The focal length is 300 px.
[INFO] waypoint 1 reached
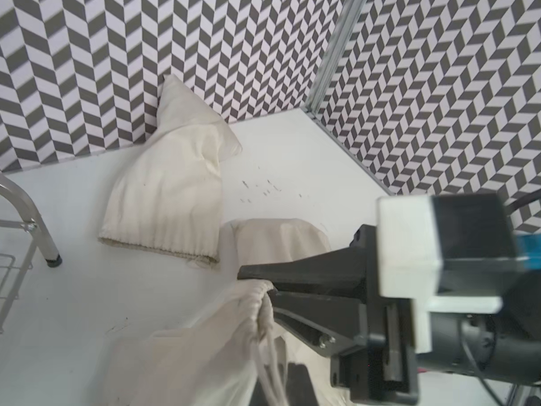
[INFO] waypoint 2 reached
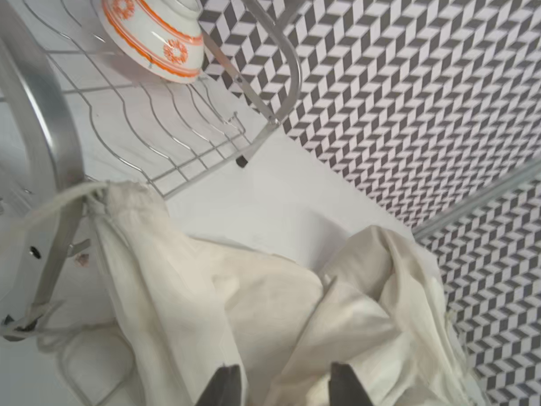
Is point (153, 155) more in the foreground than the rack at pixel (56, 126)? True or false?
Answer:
False
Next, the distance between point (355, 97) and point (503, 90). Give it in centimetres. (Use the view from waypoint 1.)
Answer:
About 30.0 cm, straight-line.
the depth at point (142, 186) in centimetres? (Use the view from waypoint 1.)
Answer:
Point (142, 186) sits about 44.3 cm away.
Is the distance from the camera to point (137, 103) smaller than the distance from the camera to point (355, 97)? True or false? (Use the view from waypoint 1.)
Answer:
True
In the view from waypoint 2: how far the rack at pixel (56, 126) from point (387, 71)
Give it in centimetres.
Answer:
I'd say 57.5 cm.
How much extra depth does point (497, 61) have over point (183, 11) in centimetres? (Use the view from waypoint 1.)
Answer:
Approximately 9.6 cm.
